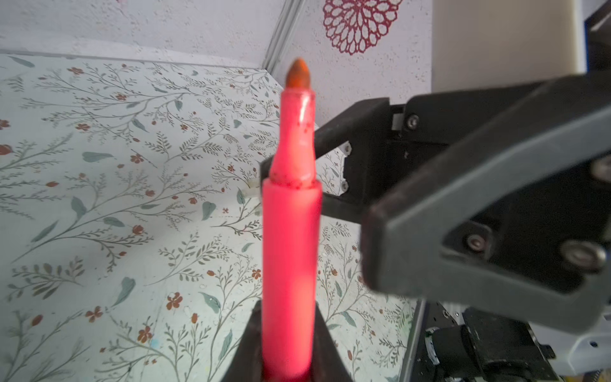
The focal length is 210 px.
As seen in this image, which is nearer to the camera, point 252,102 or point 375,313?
point 375,313

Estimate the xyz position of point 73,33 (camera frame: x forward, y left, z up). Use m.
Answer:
(0.383, 0.384, 0.262)

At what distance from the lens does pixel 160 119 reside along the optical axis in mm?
381

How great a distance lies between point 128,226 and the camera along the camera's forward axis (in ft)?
0.862

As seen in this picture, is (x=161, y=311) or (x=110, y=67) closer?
(x=161, y=311)

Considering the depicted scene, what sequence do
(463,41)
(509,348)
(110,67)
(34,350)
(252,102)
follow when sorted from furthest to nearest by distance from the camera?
(252,102), (110,67), (509,348), (34,350), (463,41)

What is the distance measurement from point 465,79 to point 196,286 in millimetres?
297

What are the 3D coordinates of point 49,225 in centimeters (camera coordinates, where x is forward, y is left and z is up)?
(22.8, 25.4, -3.7)

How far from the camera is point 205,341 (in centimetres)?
23.5

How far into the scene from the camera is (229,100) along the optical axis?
0.517 m

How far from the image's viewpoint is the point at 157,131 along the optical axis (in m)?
0.364

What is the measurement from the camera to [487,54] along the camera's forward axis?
0.288ft

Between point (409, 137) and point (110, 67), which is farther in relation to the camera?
point (110, 67)

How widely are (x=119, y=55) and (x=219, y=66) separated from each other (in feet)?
0.784

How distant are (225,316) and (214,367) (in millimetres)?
46

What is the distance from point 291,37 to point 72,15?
52.1 centimetres

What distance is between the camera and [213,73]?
1.800ft

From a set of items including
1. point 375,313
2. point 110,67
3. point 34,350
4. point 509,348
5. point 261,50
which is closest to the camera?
point 34,350

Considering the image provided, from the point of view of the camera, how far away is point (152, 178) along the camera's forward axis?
0.313 meters

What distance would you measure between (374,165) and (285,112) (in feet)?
0.276

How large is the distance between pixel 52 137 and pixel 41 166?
0.047 meters

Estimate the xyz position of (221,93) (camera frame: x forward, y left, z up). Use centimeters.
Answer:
(51.7, 16.1, 21.6)

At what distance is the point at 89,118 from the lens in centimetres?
31.8
